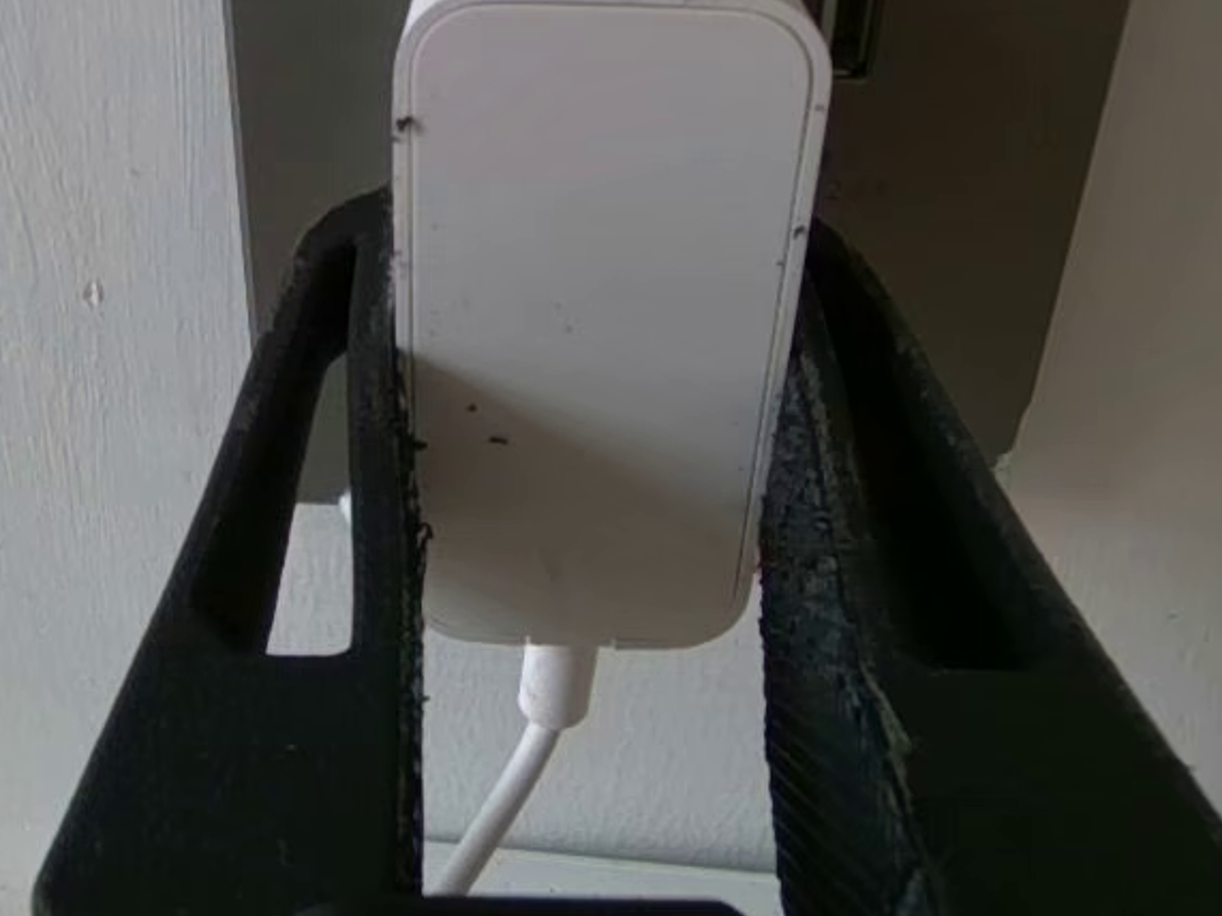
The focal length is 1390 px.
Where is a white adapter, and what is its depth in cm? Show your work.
Location: (604, 240)
Endpoints: (393, 240), (802, 247)
Size in the image = √((802 − 393)² + (247 − 240)²) = 409 px
True size ≈ 2.9 cm
Distance = focal length × true size ÷ size in the image = 1390 × 2.9 ÷ 409 = 9.9 cm
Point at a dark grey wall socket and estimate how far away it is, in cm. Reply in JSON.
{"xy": [1004, 46], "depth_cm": 13.6}
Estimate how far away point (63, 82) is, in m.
0.153
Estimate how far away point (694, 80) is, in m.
0.094
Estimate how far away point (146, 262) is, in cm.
16.3
